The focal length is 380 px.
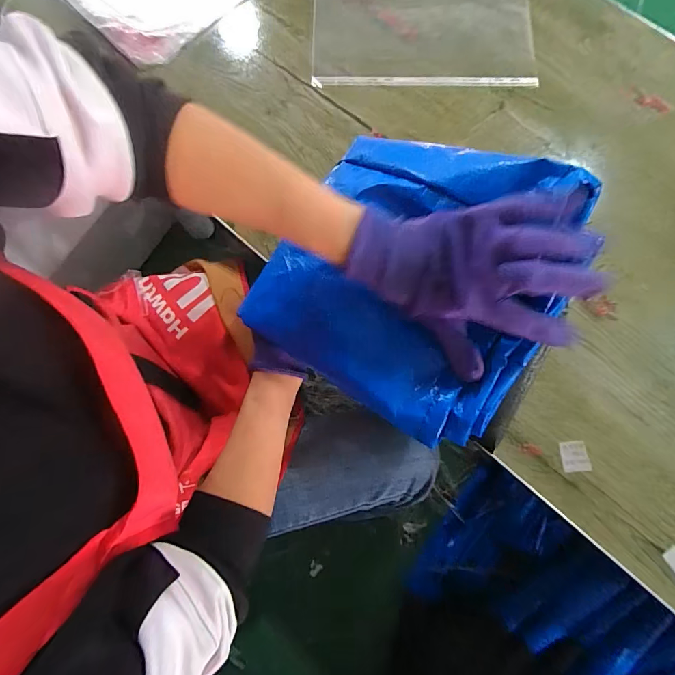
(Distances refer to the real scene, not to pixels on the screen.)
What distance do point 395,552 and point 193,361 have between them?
0.59 m

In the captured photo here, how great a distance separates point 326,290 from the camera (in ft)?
1.22

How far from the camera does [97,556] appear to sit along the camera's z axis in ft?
0.74

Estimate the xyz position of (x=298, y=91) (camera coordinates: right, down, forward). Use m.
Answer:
(-0.051, -0.323, 0.505)

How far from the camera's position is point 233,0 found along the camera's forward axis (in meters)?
0.53

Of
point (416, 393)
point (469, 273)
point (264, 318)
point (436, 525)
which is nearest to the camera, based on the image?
point (469, 273)

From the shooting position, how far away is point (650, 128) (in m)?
0.49

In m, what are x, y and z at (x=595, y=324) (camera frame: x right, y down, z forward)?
(0.289, -0.015, 0.431)

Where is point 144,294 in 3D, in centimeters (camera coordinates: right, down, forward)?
(-25.0, -5.6, 49.7)

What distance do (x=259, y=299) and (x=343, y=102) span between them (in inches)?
11.49

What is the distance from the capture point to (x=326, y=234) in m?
0.31

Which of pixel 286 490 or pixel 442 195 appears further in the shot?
pixel 286 490

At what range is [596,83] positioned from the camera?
509mm

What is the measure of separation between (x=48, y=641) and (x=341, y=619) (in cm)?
73.0

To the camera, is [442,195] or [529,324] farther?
[442,195]

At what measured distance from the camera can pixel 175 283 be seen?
0.50 m

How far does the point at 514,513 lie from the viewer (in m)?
0.74

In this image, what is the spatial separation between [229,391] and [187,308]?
11.9cm

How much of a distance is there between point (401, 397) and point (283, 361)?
13.4 cm

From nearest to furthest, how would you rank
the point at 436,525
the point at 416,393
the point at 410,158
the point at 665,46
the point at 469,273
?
the point at 469,273 → the point at 416,393 → the point at 410,158 → the point at 665,46 → the point at 436,525

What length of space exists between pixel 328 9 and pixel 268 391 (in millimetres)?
532

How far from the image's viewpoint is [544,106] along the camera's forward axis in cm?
49.9

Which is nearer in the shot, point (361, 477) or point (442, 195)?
point (442, 195)
